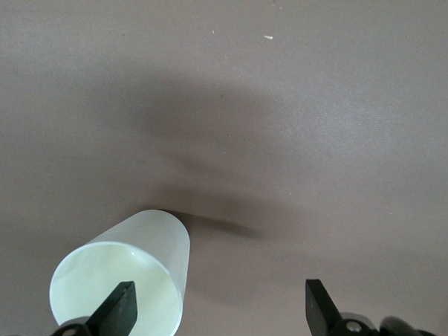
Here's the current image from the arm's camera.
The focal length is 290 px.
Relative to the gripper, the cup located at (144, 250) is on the left.
